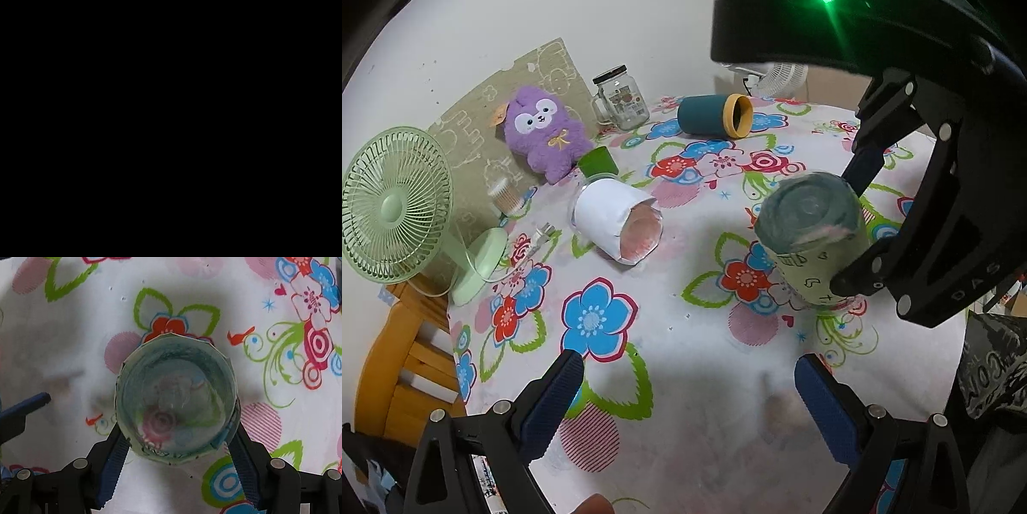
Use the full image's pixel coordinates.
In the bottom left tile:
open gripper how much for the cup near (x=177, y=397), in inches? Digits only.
2
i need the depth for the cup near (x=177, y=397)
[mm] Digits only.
83
